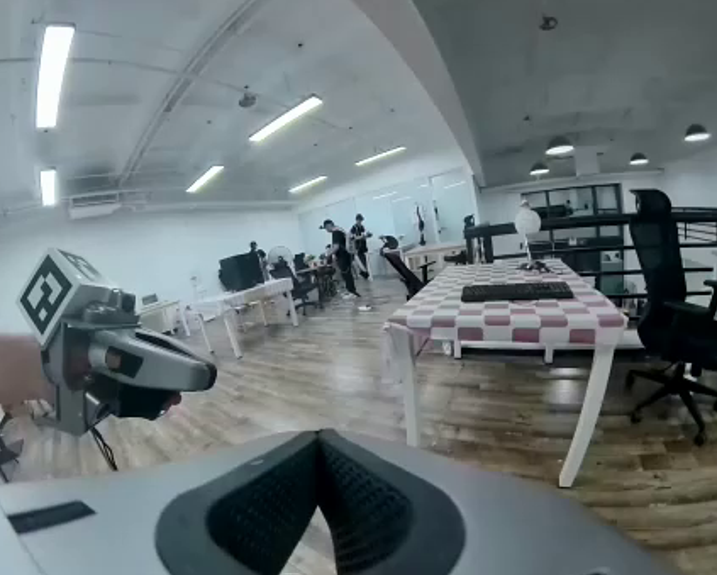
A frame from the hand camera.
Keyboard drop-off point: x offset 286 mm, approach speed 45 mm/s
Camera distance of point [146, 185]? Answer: 3.96 m
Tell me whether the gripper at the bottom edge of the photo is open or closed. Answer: The gripper is closed, with its fingertips together.
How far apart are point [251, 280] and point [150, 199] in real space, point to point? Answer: 3.43 m
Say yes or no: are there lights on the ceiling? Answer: Yes, there are.
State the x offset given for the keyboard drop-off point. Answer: The x offset for the keyboard drop-off point is 286 mm.
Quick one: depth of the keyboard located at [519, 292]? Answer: 0.93 m
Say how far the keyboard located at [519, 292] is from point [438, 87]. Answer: 1.80 m
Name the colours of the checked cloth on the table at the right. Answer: Pink and white
